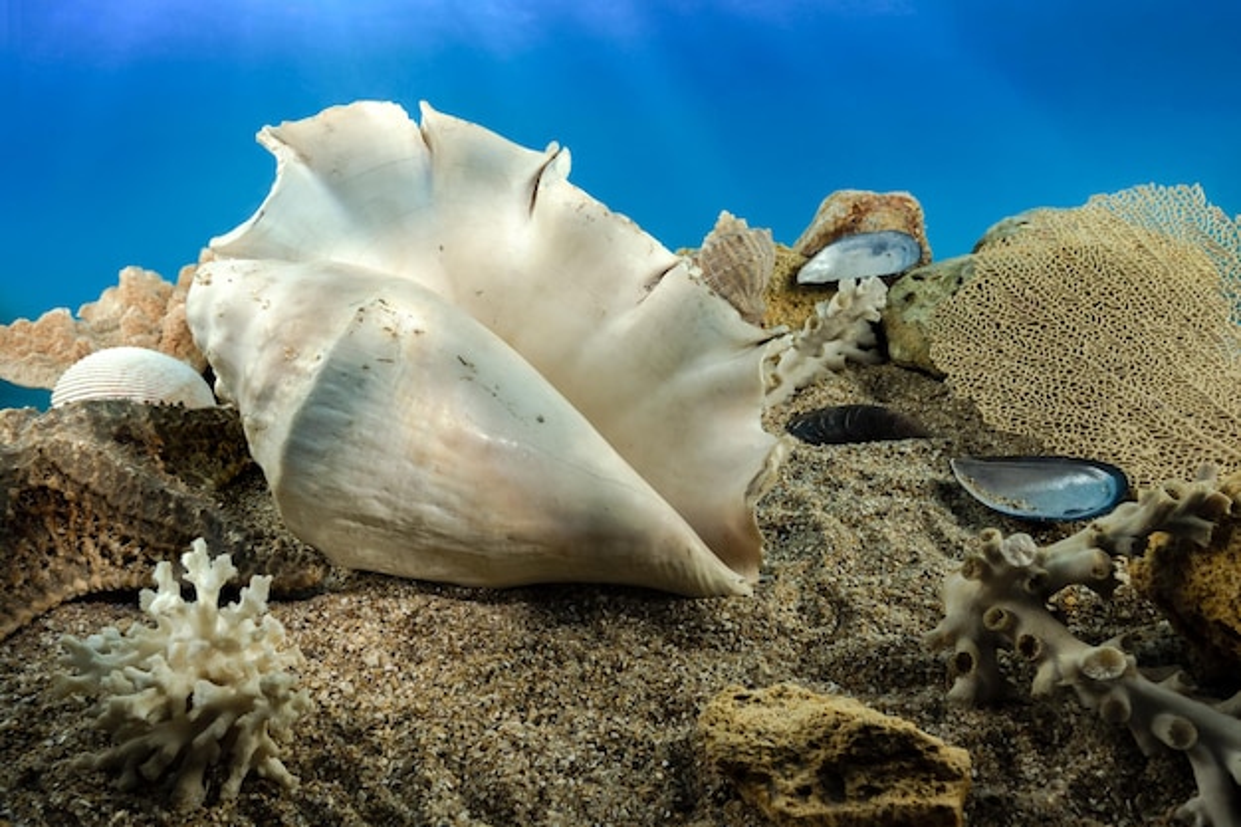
Question: Estimate how far the open mussel shell located at (1043, 486) lies from the encrusted rock located at (920, 310) in the physical scene. Measure in mm.
Answer: approx 158 mm

Question: Estimate how far point (270, 318) lies from the ribbed white shell located at (133, 379) in the physical scene. Measure in mm.
Answer: approx 181 mm

Question: Estimate how far point (738, 514) lies from point (8, 645) in the physical scene. Measure in mm.
Answer: approx 180 mm

Question: What distance separates the encrusted rock located at (920, 310) from the camera (mm)?
Answer: Around 496 mm.

